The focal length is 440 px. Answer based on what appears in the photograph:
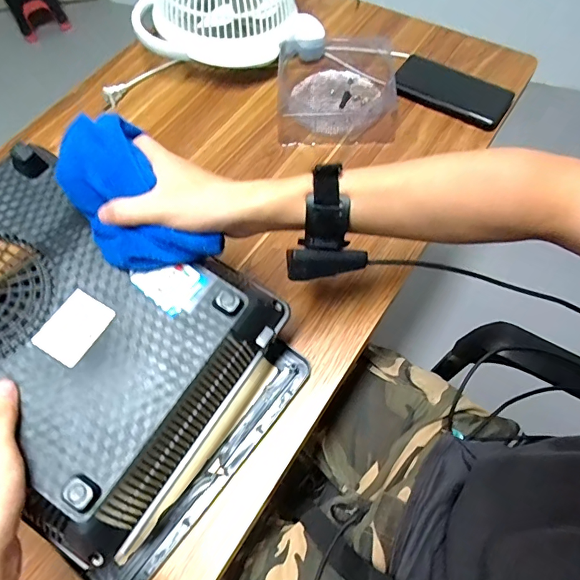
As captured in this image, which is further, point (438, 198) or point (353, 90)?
point (353, 90)

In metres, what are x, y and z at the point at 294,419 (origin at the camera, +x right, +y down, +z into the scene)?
(0.004, 0.139, 0.471)

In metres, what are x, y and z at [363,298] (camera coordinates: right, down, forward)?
(0.085, 0.010, 0.506)

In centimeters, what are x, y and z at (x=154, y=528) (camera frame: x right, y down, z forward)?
(-12.5, 22.1, 40.5)

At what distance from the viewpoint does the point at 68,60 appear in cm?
216.6

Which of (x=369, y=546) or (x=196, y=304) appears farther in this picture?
(x=369, y=546)

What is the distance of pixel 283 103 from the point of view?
2.125ft

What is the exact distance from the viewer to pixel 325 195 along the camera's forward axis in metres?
0.352

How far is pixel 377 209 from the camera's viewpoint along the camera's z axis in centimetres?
35.5

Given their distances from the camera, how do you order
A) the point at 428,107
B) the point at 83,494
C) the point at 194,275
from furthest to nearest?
the point at 428,107, the point at 194,275, the point at 83,494

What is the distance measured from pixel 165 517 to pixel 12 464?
158 millimetres

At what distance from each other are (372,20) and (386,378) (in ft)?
2.115

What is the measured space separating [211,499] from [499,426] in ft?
1.318

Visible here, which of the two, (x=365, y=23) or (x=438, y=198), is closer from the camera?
(x=438, y=198)

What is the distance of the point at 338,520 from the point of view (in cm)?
59.0

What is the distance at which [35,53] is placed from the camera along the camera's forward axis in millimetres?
2108

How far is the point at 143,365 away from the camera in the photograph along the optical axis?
0.361 m

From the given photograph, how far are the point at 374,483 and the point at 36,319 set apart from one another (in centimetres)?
46.0

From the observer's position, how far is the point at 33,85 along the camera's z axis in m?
2.145

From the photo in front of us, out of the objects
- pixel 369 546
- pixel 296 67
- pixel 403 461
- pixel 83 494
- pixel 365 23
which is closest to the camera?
pixel 83 494

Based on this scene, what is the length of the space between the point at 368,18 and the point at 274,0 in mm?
219

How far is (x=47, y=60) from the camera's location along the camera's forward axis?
7.014 feet

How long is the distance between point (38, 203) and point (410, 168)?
349 millimetres
